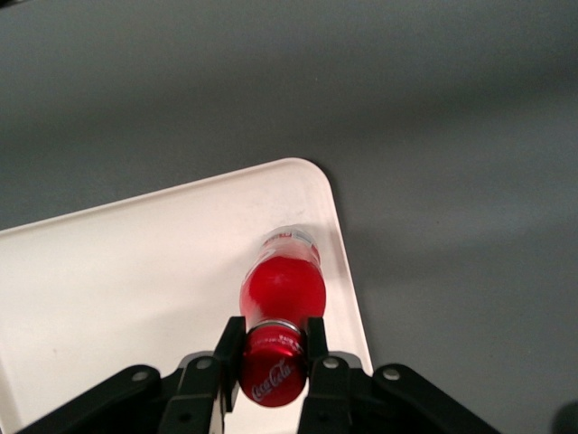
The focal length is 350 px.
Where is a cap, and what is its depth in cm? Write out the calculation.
Location: (274, 368)
Endpoints: (273, 320), (273, 406)
Size in the image = 406 - 320 = 86 px
Physical size ≈ 3.1 cm
Depth = focal length * physical size / size in the image = 350 * 3.1 / 86 = 12.6 cm
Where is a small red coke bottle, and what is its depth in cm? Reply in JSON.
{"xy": [284, 285], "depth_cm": 17.5}
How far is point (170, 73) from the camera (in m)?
0.31
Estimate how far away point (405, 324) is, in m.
0.33
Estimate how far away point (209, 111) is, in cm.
31.0
